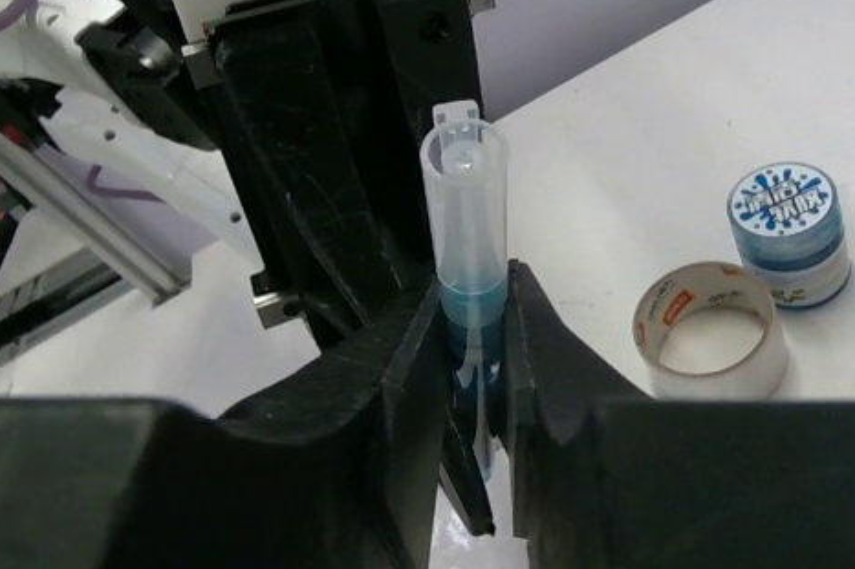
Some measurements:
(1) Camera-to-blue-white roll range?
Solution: roughly 42.5cm
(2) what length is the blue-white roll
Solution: roughly 8.9cm
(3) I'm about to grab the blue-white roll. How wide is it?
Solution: roughly 6.1cm
